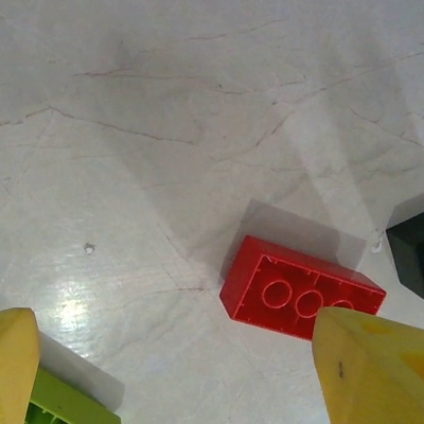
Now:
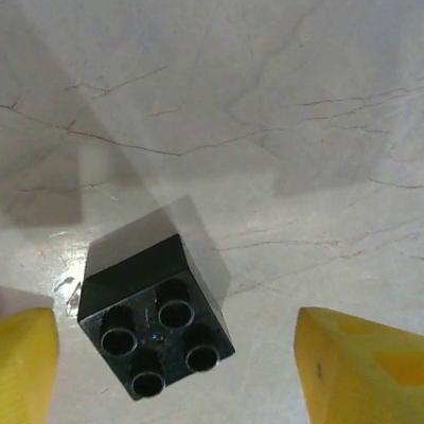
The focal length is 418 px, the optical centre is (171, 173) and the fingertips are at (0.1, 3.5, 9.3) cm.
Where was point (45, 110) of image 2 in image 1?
[392, 125]
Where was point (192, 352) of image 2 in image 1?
out of view
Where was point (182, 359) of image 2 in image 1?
out of view
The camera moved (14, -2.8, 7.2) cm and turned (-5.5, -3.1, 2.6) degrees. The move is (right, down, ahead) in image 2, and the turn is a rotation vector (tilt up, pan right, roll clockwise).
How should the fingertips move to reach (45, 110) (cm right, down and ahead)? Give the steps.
Same point in image 1: (392, 125)
Lens distortion: small
Corrected for the turn = (392, 125) rotated by (5.5, 3.1, -2.6) degrees = (423, 71)
Shift in x = 423 − 45 = 378 px
Pixels from centre = 423 − 171 = 252 px
Depth = (focal length × move right − pixels from centre × move ahead) / shift = (418 × 14 − 252 × 7.2) / 378 = (5852 − 1814.4) / 378 = 4037.6 / 378 = 10.7 cm
Right of the camera = (x − centre x) × depth / focal length = (45 − 171) × 10.7 / 418 = -3.2 cm
Down from the camera = (y − centre y) × depth / focal length = (110 − 173) × 10.7 / 418 = -1.6 cm
Offset = (right, down, depth) − fingertips = (-3.2, -1.6, 10.7) − (0.1, 3.5, 9.3) = (-3.3, -5.1, 1.4) cm
Between the fingers? no
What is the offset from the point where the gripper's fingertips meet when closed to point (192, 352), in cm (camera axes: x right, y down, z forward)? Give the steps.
Same point in image 1: out of view, so can't triangulate
Depth ≈ 11.1 cm
Right of the camera = (x − centre x) × depth / focal length = (192 − 171) × 11.1 / 418 = 0.6 cm
Down from the camera = (y − centre y) × depth / focal length = (352 − 173) × 11.1 / 418 = 4.8 cm
Offset = (right, down, depth) − fingertips = (0.6, 4.8, 11.1) − (0.1, 3.5, 9.3) = (0.5, 1.3, 1.8) cm
Between the fingers? no
